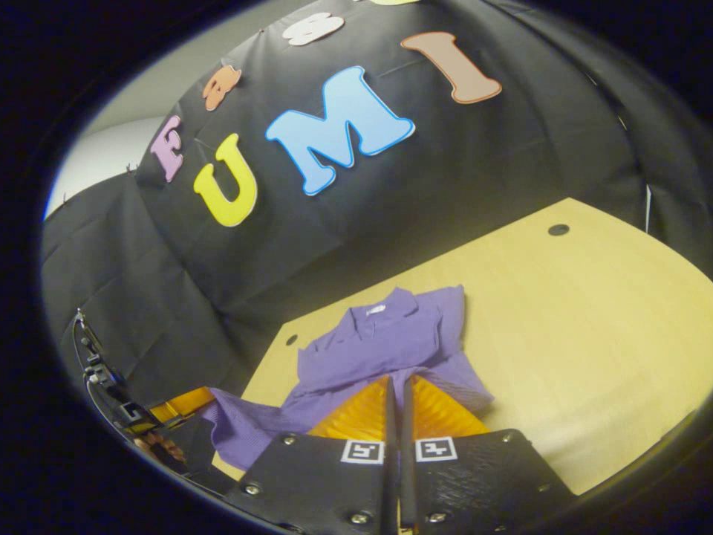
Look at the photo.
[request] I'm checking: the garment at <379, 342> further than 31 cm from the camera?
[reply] Yes
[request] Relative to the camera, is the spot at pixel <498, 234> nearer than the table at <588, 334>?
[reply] No
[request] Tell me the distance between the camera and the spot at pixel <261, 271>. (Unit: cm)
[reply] It's 80.7 cm away.
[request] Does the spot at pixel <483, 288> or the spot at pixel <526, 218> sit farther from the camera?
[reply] Looks like the spot at pixel <526, 218>.
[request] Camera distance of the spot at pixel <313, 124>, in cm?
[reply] Estimated at 51.1 cm.
